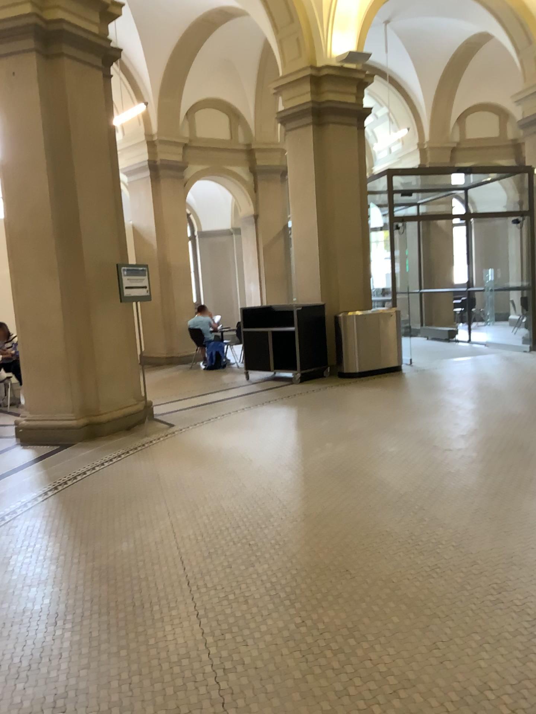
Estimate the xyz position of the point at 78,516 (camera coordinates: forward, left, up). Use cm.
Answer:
(399, 128, -108)

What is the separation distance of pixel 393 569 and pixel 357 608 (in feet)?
1.34

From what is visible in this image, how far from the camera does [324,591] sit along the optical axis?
9.26 feet

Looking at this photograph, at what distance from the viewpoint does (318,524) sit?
3.61 meters

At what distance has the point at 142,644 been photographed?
2.50m

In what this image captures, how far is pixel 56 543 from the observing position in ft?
11.7

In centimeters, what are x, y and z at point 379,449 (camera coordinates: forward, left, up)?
(498, -92, -79)

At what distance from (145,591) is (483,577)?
5.37ft

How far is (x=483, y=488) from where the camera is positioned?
13.0 feet

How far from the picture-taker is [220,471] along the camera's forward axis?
477cm

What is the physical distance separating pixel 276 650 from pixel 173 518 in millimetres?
1592

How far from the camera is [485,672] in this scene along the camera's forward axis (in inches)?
86.0

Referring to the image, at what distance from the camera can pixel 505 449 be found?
15.4 feet

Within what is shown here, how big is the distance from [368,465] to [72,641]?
2625mm

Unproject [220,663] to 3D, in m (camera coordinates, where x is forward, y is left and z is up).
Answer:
(2.33, 0.19, -1.21)

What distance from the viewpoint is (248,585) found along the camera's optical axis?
292 centimetres
